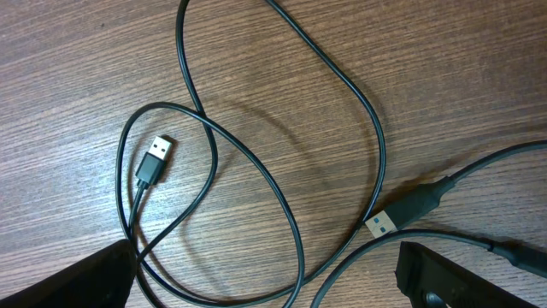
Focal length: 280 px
Prompt: What does the small USB plug seen at (149, 174) measure across? No need to be exact.
Response: It measures about 15mm.

Prompt: How big is the small USB plug seen at (149, 174) along its longest side? No need to be exact.
Response: Around 34mm, longest side.

Prompt: Can you tell how far the small USB plug seen at (149, 174) is from the camera? No need to be exact.
Response: 178mm, roughly.

